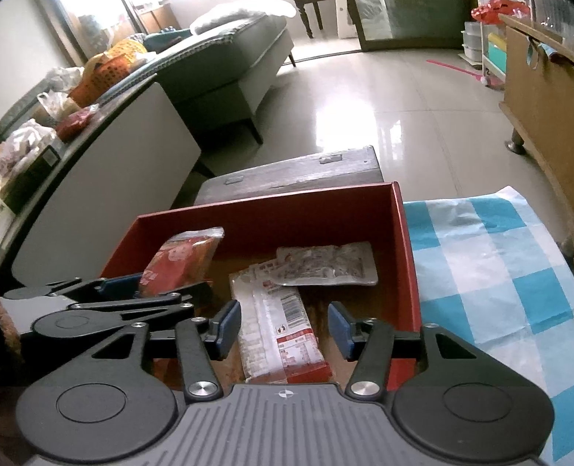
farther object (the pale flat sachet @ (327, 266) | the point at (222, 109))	The point at (222, 109).
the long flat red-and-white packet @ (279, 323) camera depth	7.9 inches.
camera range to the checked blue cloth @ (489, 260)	7.8 inches.
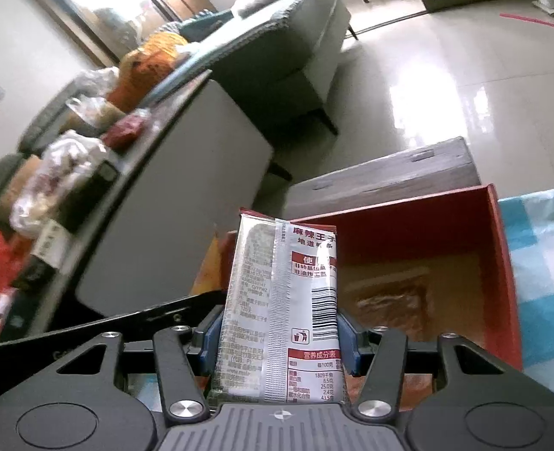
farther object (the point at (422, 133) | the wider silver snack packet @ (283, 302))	The point at (422, 133).
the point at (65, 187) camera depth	21.6 inches.
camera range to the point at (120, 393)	2.2 inches.
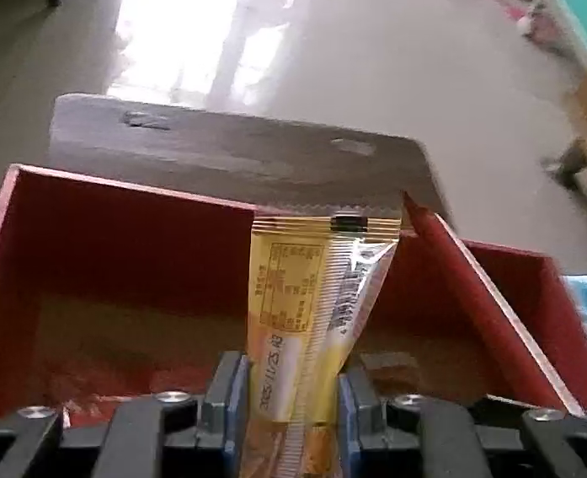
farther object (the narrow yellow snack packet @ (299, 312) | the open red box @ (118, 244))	The open red box.
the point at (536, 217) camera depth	34.4 inches.
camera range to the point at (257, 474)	5.0 inches.
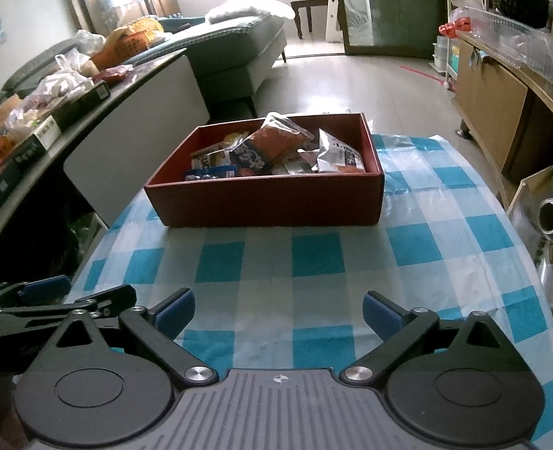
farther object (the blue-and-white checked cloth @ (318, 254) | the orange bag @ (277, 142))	The orange bag.
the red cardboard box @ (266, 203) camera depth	11.8 inches.
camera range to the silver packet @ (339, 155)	12.8 inches.
